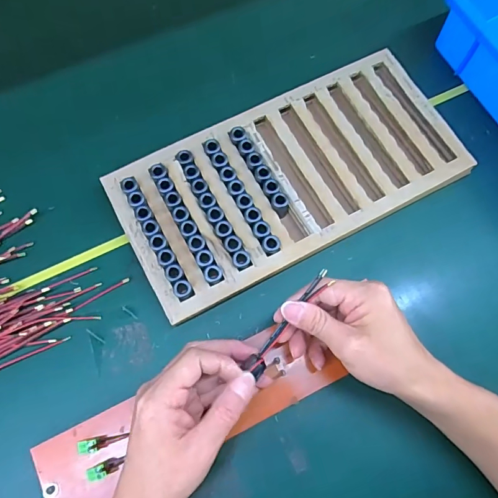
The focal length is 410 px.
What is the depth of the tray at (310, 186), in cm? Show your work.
Opposite edges: (133, 252), (431, 105)
Actual size: about 35.8 cm
Size in pixels = sqrt((431 - 133)^2 + (252 - 105)^2) = 332 px
Depth = focal length * actual size / size in pixels = 410 * 35.8 / 332 = 44.2 cm
